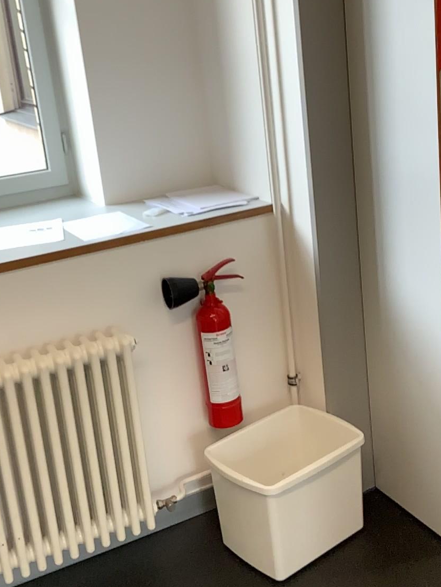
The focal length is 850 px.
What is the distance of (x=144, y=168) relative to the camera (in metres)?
2.93

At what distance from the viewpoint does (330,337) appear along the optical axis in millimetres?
2567

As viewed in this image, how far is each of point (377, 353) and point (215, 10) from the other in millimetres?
1210

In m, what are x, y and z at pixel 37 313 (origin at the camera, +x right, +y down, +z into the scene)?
(-0.51, 0.06, 2.41)

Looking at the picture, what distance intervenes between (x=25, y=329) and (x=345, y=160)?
1.02 m

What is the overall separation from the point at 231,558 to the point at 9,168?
5.03 feet

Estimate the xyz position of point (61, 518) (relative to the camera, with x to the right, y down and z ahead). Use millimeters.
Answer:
(-442, 627, 2439)

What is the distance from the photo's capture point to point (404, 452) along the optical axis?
2.60 m

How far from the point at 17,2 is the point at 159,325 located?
1256mm

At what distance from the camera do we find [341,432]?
8.70 ft

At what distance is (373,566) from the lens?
243 centimetres

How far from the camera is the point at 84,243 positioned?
2427 mm

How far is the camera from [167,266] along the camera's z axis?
2555 millimetres

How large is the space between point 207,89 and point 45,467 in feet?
4.37

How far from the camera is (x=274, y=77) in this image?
2.47m

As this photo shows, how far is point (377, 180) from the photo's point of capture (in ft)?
7.75

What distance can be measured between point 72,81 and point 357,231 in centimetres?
109

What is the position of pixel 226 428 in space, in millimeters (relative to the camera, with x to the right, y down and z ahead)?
(22, 418, 2671)
